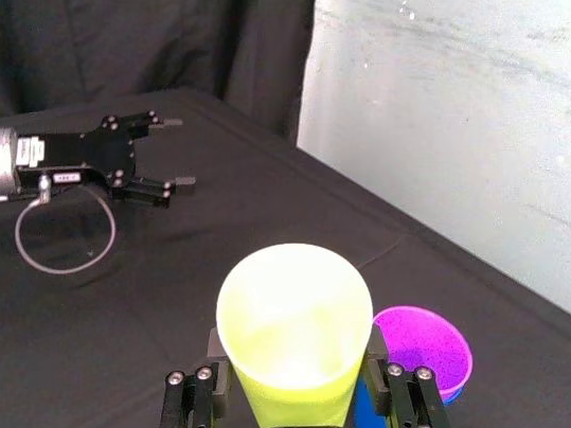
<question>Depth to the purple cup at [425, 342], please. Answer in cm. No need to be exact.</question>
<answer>30 centimeters</answer>
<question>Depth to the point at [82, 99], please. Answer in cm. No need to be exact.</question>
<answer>78 centimeters</answer>
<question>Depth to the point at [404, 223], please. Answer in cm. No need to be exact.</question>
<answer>53 centimeters</answer>
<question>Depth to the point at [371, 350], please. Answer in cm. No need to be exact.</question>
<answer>17 centimeters</answer>
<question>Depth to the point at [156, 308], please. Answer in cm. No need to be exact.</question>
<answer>39 centimeters</answer>
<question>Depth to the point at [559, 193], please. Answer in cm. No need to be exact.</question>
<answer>64 centimeters</answer>
